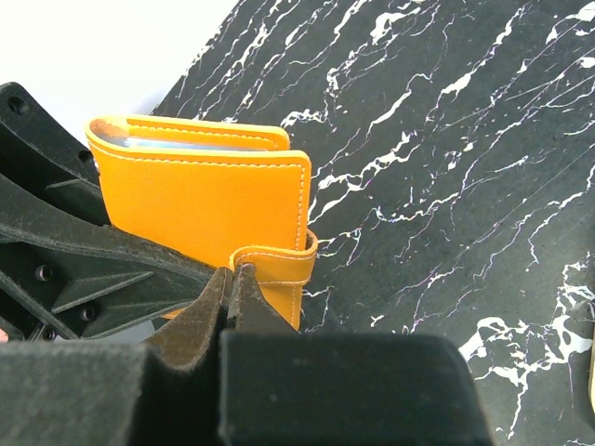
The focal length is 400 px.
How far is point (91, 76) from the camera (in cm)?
65.2
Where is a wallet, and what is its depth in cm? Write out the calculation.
Location: (205, 181)
Endpoints: (95, 120), (316, 244)
Apparent span = √((316 − 95)² + (244 − 120)²) = 253 px
Actual span ≈ 9.2 cm
Distance = focal length × actual span / apparent span = 400 × 9.2 / 253 = 14.5 cm
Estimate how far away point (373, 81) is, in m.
0.453
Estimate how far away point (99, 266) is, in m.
0.167
